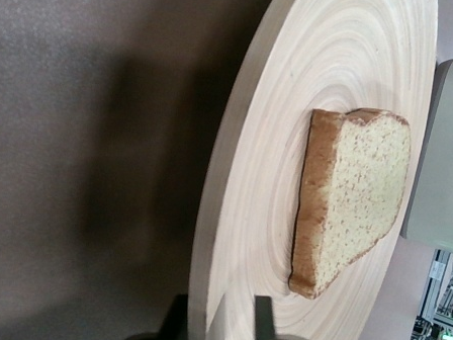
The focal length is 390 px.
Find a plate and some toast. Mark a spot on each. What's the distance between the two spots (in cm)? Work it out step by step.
Plate: pixel (346, 50), depth ≈ 22.6 cm
Toast: pixel (350, 196), depth ≈ 24.2 cm
Offset in the image plane ≈ 8.5 cm
Depth offset = 24.2 - 22.6 = 1.6 cm
Total distance = √(offset in the image plane² + depth offset²) = √(8.5² + 1.6²) = 8.6 cm
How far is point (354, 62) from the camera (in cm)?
23.9
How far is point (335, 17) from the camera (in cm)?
19.6
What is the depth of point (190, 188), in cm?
17.1
